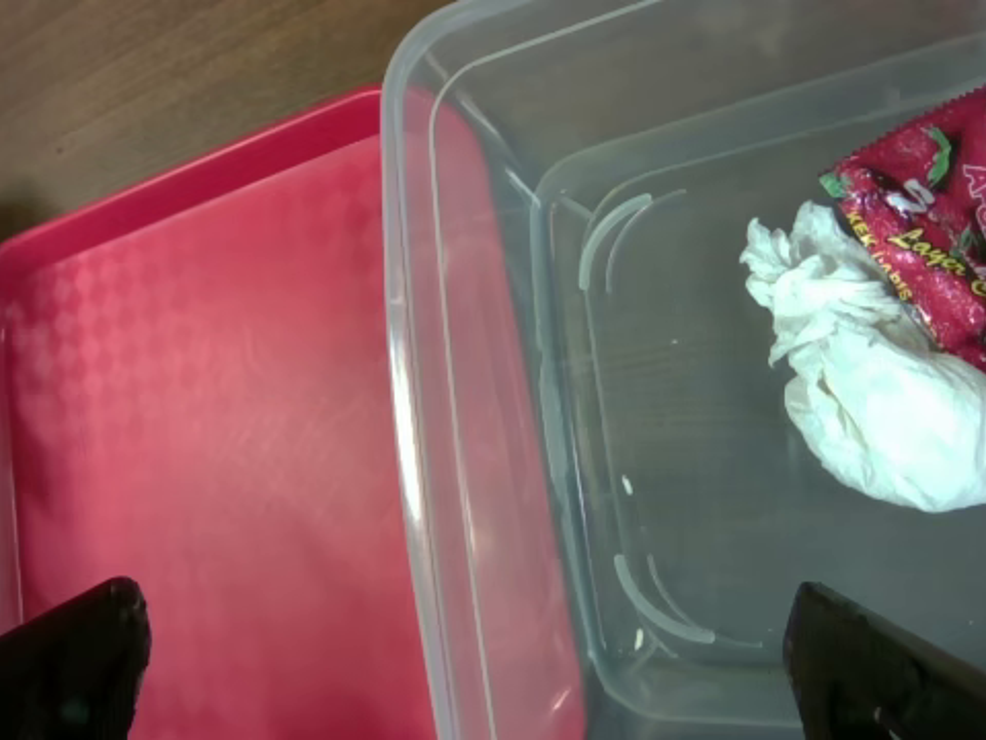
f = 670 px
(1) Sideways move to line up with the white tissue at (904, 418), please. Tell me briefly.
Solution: Roughly 10.4cm right.
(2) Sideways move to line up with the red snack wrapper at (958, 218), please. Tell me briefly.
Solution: Roughly 12.9cm right.
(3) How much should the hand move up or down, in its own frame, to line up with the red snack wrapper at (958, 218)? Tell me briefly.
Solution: Move 3.5cm up.
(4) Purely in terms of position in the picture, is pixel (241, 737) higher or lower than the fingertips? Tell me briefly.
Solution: In the picture, pixel (241, 737) appears lower than the fingertips.
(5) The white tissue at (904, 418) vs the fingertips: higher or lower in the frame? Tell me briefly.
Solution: In the frame, the white tissue at (904, 418) appears higher than the fingertips.
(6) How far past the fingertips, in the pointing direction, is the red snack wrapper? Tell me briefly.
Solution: That'd be 10.3cm.
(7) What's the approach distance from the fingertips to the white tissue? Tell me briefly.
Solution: Close to 6.8cm.
